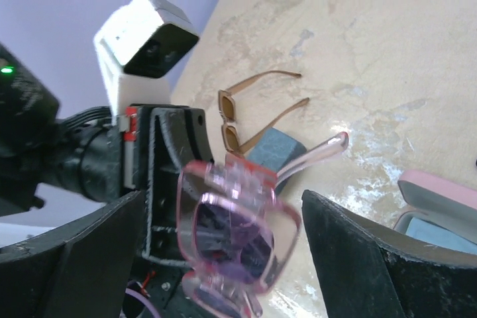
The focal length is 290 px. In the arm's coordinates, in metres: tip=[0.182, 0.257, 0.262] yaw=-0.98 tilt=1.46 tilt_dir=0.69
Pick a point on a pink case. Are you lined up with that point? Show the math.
Pink case: at (450, 205)
Where the gripper would land if lowered straight down: (373, 289)
Offset right in the image ≈ 0.095 m
Offset up in the image ≈ 0.040 m
Image right, in the arm's axes = (cos(yaw), sin(yaw)) = (cos(-0.98), sin(-0.98)) = (0.557, -0.830)
Image up, in the arm's axes = (-sin(yaw), cos(yaw)) = (0.830, 0.557)
Move = offset right × image right + offset up × image up = 0.095 × (0.557, -0.830) + 0.040 × (0.830, 0.557) = (0.086, -0.057) m
Target = tip + move = (0.182, 0.257) + (0.086, -0.057) = (0.268, 0.200) m
Distance to move = √(0.086² + (-0.057)²) = 0.103 m
Lined up (within 0.02 m)? 0.103 ≥ 0.02, so no
